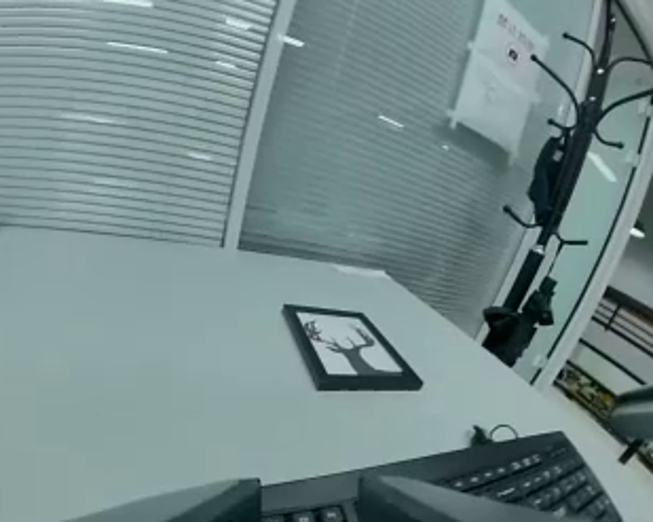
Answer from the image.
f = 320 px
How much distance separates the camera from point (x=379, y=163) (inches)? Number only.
34.5
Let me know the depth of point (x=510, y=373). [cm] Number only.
52.2
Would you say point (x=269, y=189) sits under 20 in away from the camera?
No
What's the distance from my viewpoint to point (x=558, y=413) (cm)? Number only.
43.0
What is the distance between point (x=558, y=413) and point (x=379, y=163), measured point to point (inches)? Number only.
28.4
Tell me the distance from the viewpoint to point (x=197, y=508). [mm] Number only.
70
